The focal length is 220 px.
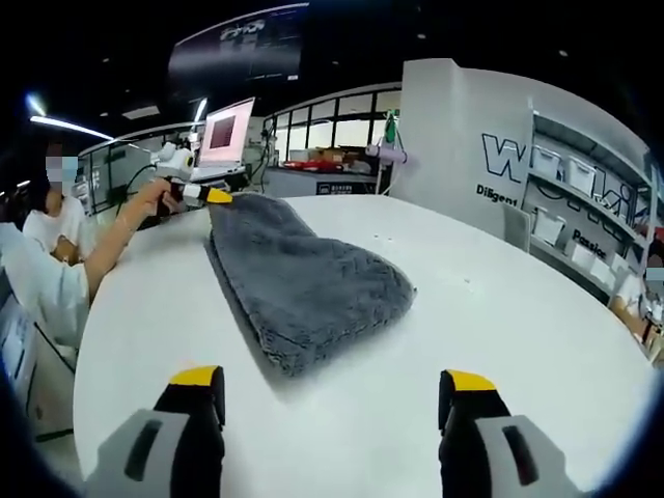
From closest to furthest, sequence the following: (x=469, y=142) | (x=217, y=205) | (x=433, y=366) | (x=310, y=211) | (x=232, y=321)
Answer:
(x=433, y=366) < (x=232, y=321) < (x=217, y=205) < (x=310, y=211) < (x=469, y=142)

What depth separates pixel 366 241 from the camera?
0.474m

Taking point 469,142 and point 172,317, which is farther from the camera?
point 469,142

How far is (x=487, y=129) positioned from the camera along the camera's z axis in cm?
157.1

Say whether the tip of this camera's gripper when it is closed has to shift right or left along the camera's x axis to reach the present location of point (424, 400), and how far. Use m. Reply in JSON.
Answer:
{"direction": "right", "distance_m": 0.071}

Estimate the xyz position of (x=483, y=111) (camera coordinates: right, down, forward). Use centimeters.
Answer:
(167.7, -171.2, 149.7)

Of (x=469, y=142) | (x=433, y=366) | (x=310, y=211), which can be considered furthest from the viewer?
(x=469, y=142)

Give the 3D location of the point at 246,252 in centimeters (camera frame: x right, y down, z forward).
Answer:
(-12.4, -1.9, 29.6)

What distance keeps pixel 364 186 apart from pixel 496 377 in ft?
8.221

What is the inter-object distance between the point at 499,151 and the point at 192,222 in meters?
2.666

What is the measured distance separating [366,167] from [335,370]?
2.517m

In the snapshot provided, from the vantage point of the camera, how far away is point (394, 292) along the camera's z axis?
0.237m

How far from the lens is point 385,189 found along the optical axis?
2.546 metres

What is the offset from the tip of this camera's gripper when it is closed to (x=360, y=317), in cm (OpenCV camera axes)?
(1.5, -0.6, 7.2)

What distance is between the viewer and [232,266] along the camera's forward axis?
10.46 inches

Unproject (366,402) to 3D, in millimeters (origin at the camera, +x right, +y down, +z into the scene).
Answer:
(29, 114, 155)

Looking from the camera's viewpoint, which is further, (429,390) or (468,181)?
(468,181)

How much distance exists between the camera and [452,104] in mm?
1705

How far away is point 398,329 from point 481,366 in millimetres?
113

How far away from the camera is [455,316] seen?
26.2cm

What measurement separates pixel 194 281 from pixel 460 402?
33.9 centimetres

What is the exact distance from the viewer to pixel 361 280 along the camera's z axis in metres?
0.250

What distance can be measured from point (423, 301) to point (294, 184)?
2405 mm

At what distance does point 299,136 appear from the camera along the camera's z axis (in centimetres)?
449.4

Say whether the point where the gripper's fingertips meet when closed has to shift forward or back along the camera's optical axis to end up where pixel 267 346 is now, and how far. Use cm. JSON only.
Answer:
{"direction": "forward", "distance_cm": 2.8}

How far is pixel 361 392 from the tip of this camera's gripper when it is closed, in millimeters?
66
